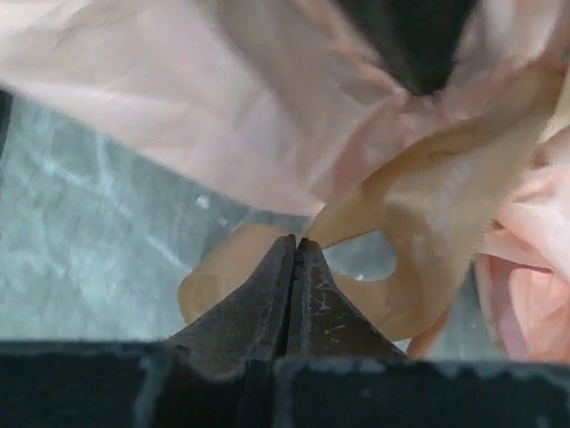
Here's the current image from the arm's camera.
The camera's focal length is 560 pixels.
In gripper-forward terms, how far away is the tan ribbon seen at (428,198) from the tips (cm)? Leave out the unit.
0.7
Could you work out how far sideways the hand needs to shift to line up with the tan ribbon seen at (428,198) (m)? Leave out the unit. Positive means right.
0.033
